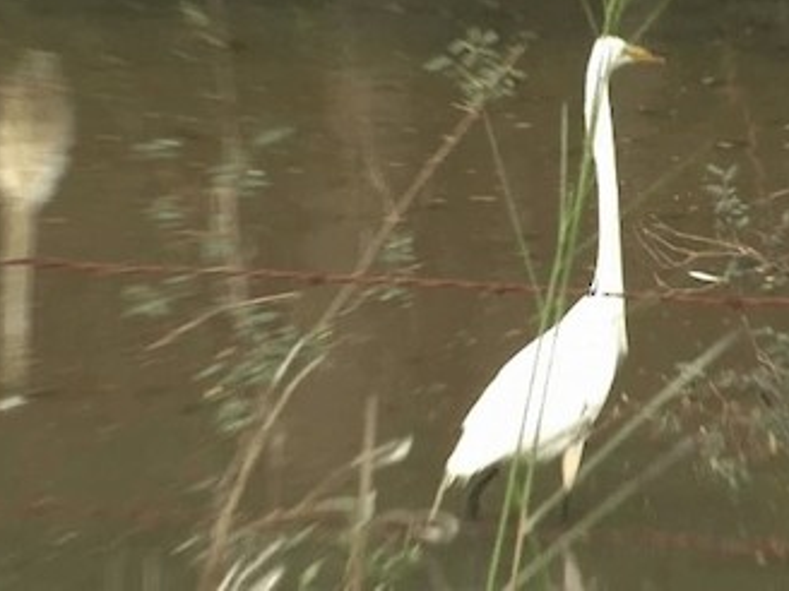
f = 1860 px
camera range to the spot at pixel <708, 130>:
13 feet
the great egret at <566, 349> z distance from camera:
11 feet
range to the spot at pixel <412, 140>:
13 feet
